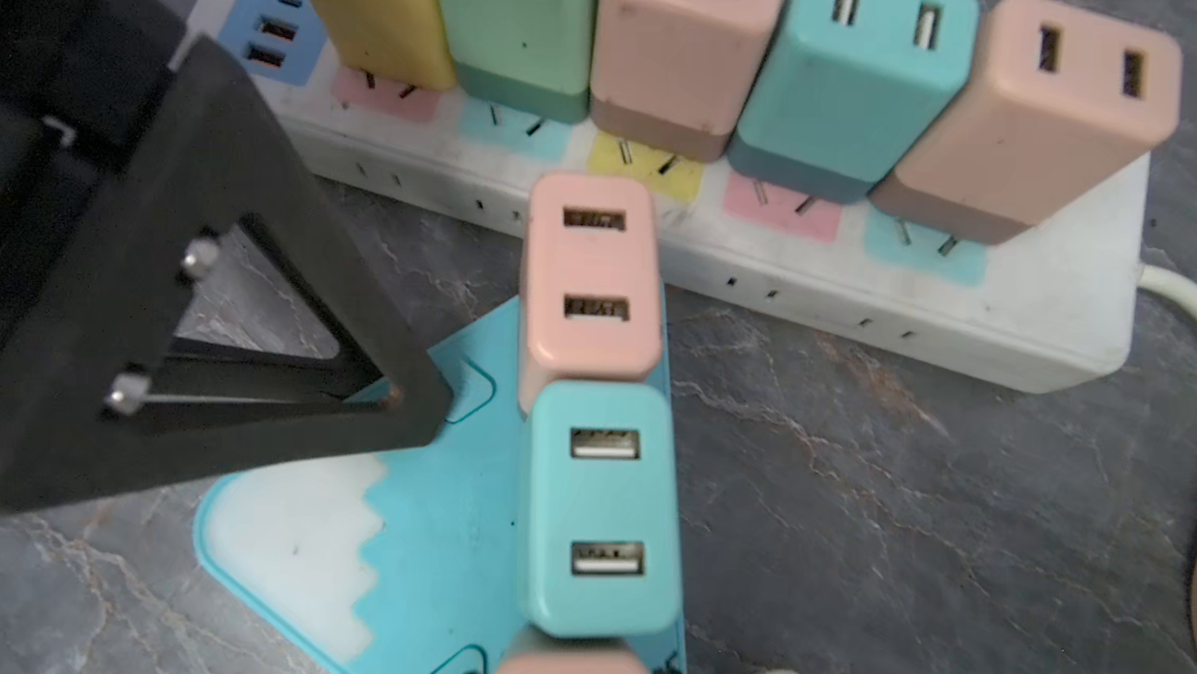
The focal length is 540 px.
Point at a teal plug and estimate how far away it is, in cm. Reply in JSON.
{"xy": [869, 63], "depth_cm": 11.9}
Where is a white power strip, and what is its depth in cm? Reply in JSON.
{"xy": [1017, 311], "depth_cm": 15.3}
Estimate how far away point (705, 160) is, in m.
0.162
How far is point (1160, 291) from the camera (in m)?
0.174
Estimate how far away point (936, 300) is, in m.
0.154
